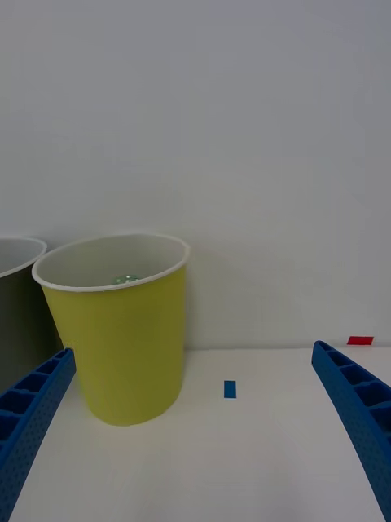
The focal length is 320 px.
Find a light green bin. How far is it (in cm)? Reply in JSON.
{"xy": [121, 358], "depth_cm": 39.5}
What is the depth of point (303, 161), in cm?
47.1
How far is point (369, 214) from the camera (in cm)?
49.9
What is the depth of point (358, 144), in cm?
46.0
